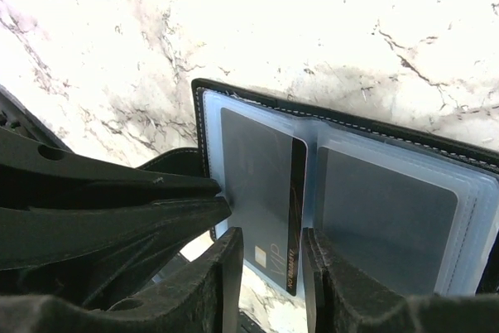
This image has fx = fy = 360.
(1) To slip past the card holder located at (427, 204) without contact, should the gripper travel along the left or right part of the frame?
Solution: Left.
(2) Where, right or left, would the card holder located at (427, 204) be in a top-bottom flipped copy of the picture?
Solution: Right.
